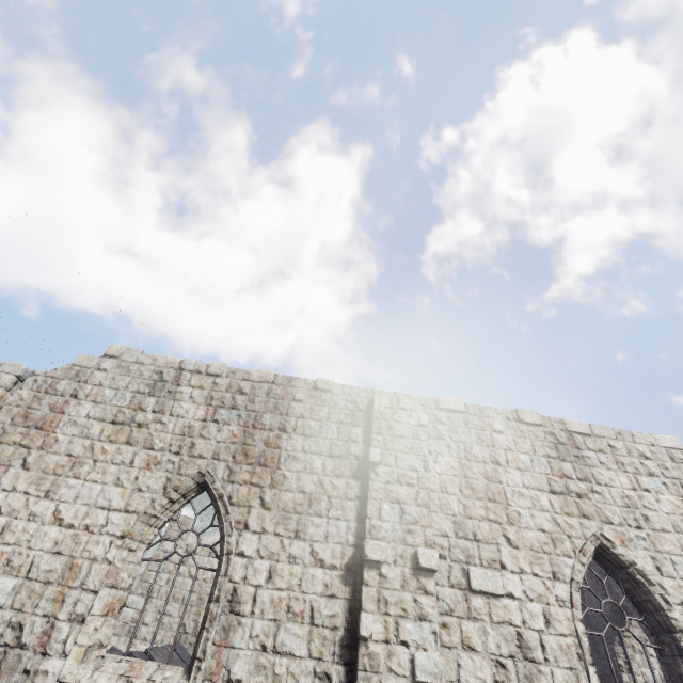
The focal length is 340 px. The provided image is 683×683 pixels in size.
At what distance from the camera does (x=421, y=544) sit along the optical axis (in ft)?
21.0

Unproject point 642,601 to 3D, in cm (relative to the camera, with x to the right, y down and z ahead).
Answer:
(583, 503, 661)

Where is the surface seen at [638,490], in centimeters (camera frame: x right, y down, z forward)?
(676, 338, 776)

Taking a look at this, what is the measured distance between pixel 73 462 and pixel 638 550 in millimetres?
11797

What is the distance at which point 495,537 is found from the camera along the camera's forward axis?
686 centimetres

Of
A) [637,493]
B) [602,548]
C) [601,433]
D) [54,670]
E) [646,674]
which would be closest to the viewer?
[54,670]

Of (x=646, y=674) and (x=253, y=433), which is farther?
(x=646, y=674)

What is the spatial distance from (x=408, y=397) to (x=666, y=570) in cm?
600

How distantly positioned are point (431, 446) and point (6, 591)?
8.23m

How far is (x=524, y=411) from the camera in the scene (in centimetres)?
880

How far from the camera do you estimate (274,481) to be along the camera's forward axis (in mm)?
7203

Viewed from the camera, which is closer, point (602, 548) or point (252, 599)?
point (252, 599)

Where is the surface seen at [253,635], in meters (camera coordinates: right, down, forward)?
(-1.46, 4.87, 5.66)

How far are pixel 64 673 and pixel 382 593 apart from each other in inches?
198

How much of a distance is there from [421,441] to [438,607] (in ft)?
9.85

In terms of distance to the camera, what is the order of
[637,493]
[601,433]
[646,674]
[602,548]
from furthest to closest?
[646,674] > [601,433] > [637,493] > [602,548]

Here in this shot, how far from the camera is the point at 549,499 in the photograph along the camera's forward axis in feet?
24.5

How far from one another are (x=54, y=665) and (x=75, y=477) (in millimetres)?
2977

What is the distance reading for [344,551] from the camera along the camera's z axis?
6496 mm

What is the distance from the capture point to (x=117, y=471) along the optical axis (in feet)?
23.4

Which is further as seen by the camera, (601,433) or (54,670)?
(601,433)

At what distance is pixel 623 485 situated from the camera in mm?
7824

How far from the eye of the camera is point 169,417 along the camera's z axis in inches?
314
